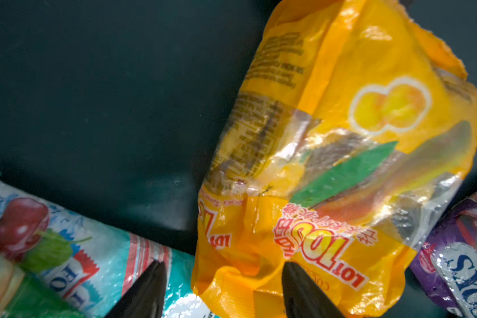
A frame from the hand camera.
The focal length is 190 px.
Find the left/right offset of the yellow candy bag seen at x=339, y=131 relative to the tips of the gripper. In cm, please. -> 4.8 cm right
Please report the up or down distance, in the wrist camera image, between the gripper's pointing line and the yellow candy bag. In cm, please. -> 6.3 cm up
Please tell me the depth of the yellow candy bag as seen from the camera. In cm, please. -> 8.0 cm
